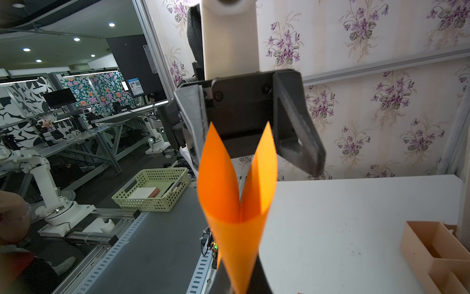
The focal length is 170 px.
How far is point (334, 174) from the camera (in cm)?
73.8
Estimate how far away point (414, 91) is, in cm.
55.3
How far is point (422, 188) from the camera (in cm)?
56.5
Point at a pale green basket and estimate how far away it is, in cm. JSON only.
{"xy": [150, 177], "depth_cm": 92.1}
